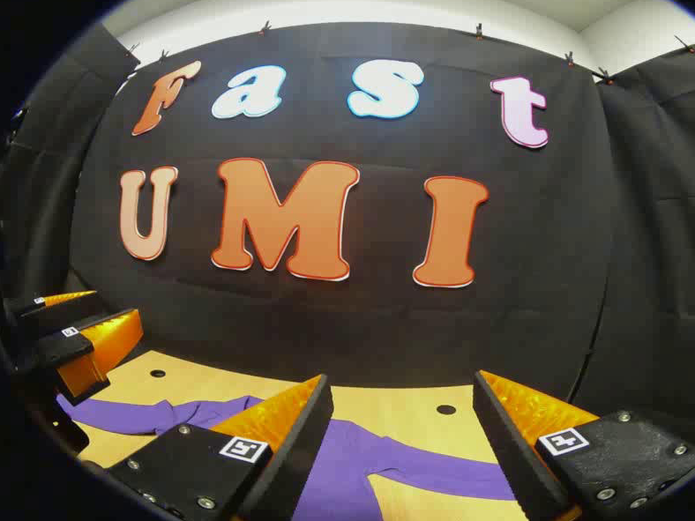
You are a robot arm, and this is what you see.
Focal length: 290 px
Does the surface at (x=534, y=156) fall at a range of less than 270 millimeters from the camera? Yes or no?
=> No
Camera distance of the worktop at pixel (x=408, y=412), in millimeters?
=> 631 millimeters
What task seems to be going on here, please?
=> Handling or folding a garment
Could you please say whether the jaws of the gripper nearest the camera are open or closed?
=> Open
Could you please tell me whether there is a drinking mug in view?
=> No, there is no drinking mug in view.
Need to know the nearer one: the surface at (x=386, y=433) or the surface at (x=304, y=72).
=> The surface at (x=386, y=433)
